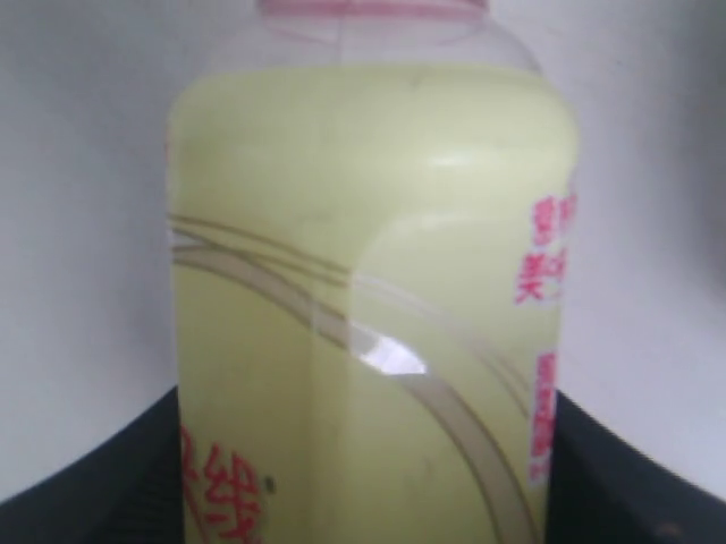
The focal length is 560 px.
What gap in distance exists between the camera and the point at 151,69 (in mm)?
181

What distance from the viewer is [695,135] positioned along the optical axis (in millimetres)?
166

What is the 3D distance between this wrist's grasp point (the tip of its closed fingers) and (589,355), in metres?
0.098

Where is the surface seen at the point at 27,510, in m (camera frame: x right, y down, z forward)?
(-0.039, 0.030, 0.065)

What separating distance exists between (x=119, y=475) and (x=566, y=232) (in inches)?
5.42

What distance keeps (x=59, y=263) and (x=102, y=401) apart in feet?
0.176

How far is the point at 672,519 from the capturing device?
66 millimetres

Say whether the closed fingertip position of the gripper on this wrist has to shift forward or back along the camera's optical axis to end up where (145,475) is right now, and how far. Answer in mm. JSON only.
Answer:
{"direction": "back", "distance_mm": 44}

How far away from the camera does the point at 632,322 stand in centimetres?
18.0

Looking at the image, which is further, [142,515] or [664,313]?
[664,313]

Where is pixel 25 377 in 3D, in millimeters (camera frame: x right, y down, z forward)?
(-126, 48, 211)

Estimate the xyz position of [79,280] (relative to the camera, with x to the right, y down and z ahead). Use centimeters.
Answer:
(-10.0, 1.1, 20.0)

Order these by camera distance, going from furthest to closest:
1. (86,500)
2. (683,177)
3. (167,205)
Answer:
(167,205)
(683,177)
(86,500)

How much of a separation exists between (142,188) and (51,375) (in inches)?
3.20

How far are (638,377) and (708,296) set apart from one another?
33 millimetres

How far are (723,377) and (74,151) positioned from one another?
0.225m

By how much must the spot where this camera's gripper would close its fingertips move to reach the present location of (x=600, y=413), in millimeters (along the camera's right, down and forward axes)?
(80, 22, 66)

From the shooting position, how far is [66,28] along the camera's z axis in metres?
0.180

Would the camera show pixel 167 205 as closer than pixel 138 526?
No

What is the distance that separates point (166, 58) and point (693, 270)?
7.01 inches

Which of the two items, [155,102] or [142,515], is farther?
[155,102]

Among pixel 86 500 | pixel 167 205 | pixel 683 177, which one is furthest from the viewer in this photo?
pixel 167 205

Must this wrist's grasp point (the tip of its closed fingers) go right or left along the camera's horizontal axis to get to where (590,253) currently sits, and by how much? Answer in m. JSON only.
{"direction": "right", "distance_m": 0.073}

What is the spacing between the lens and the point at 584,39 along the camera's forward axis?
163mm

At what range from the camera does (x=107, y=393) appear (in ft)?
0.684

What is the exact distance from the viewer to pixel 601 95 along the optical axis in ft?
0.546

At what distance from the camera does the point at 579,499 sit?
81mm
